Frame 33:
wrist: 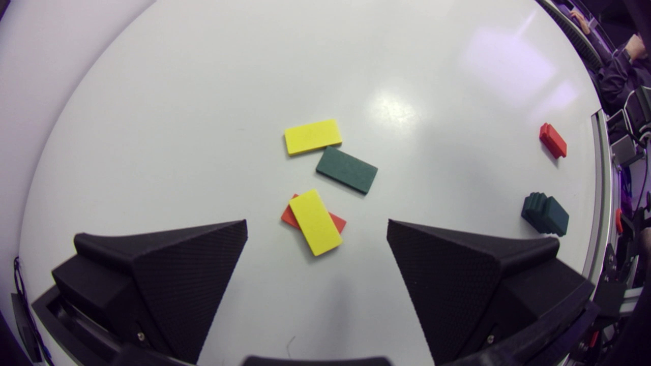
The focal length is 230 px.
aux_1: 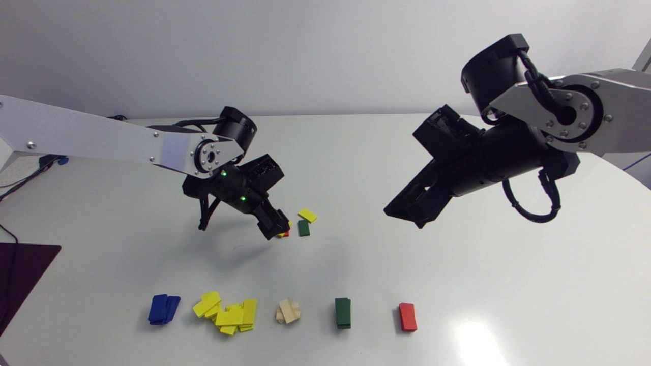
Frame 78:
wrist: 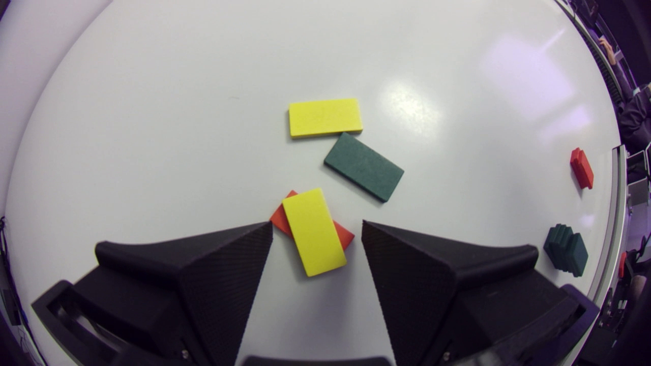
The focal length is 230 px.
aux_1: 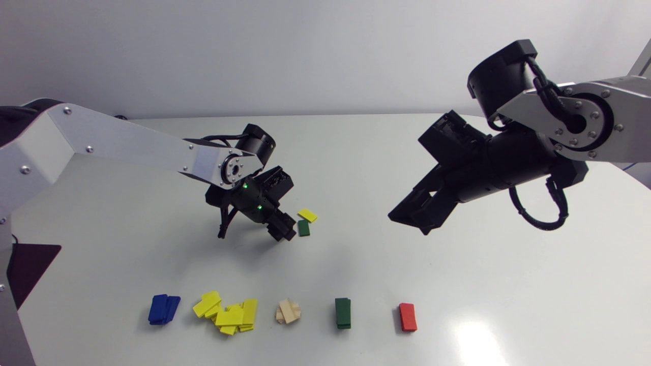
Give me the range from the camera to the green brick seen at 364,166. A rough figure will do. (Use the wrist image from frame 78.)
roughly 13 cm

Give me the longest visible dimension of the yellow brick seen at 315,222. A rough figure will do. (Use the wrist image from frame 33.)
roughly 4 cm

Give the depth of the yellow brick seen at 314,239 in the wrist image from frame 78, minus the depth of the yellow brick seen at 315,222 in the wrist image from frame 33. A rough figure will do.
-4 cm

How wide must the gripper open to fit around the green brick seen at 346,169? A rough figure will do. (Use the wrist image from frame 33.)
roughly 2 cm

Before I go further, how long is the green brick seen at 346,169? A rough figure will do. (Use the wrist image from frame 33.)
roughly 4 cm

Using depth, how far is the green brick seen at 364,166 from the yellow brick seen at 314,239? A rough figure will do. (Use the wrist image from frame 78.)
roughly 5 cm

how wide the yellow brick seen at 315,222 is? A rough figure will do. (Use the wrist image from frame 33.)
roughly 2 cm

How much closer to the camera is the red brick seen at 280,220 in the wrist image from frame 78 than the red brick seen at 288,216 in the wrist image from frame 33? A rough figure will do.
4 cm

